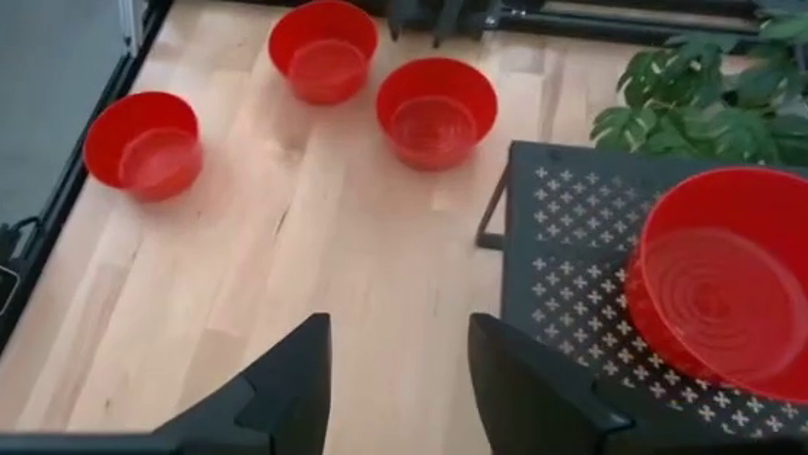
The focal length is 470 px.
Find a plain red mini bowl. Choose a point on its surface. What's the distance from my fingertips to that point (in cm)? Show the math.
Where the fingertips would meet: pixel (393, 343), depth ≈ 10.9 cm
Plain red mini bowl: pixel (435, 99), depth ≈ 55.1 cm
Ahead = object depth - fingertip depth = 55.1 - 10.9 = 44.2 cm
Right of the fingertips ≈ 9.2 cm
Down from the fingertips ≈ -21.0 cm
Total distance = sqrt(ahead^2 + right^2 + down^2) = sqrt(44.2^2 + 9.2^2 + (-21.0)^2) = 49.8 cm
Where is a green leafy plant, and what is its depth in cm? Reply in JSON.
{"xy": [702, 114], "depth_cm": 38.8}
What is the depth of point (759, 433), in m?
0.248
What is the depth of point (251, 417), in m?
0.061
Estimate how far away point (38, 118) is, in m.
1.666
